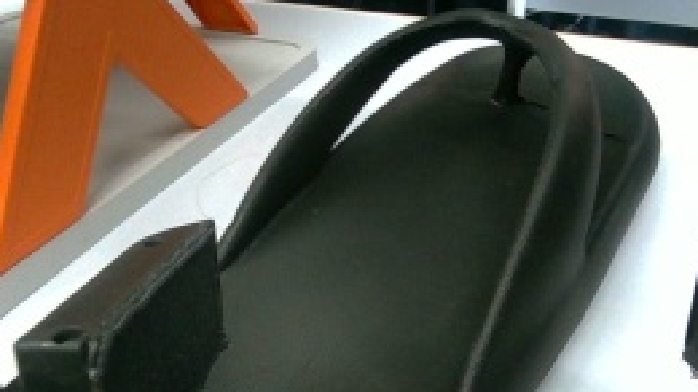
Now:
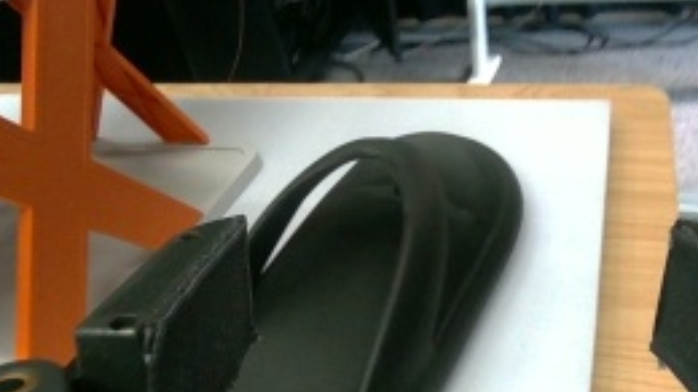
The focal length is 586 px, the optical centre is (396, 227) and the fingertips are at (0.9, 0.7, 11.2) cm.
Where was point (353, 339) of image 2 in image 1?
[457, 239]
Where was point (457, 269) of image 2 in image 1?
[605, 179]
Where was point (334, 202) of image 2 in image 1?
[421, 94]
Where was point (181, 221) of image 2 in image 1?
[222, 95]
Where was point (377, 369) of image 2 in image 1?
[518, 270]
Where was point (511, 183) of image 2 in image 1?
[647, 110]
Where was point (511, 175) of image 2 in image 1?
[645, 102]
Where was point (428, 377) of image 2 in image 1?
[577, 288]
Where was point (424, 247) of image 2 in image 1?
[577, 145]
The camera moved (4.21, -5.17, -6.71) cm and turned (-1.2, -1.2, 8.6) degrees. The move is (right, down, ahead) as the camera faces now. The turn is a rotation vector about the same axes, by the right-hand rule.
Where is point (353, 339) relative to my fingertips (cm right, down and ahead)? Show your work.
In image 1: (457, 239)
Lens distortion: small
With the camera's turn undone = (457, 239) rotated by (1.2, 1.2, -8.6) degrees = (470, 217)
Disparity in y = 217 - 339 = -122 px
Pixels from centre = 217 - 227 = -10 px
Depth = (focal length * move down - pixels from centre * move ahead) / disparity = (586 * (-5.17) - (-10) * (-6.71)) / (-122) = (-3029.62 - 67.1) / (-122) = -3096.72 / (-122) = 25.4 cm
Right of the camera = (x - centre x) * depth / focal length = (353 - 396) * 25.4 / 586 = -1.9 cm
Down from the camera = (y - centre y) * depth / focal length = (339 - 227) * 25.4 / 586 = 4.9 cm
Offset = (right, down, depth) - fingertips = (-1.9, 4.9, 25.4) - (0.9, 0.7, 11.2) = (-2.8, 4.2, 14.2) cm
Between the fingers? no
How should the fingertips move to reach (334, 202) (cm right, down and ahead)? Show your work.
In image 1: (421, 94)
Lens distortion: small
With the camera's turn undone = (421, 94) rotated by (1.2, 1.2, -8.6) degrees = (412, 78)
Disparity in y = 78 - 202 = -124 px
Pixels from centre = 78 - 227 = -149 px
Depth = (focal length * move down - pixels from centre * move ahead) / disparity = (586 * (-5.17) - (-149) * (-6.71)) / (-124) = (-3029.62 - 999.79) / (-124) = -4029.41 / (-124) = 32.5 cm
Right of the camera = (x - centre x) * depth / focal length = (334 - 396) * 32.5 / 586 = -3.4 cm
Down from the camera = (y - centre y) * depth / focal length = (202 - 227) * 32.5 / 586 = -1.4 cm
Offset = (right, down, depth) - fingertips = (-3.4, -1.4, 32.5) - (0.9, 0.7, 11.2) = (-4.3, -2.1, 21.3) cm
Between the fingers? no
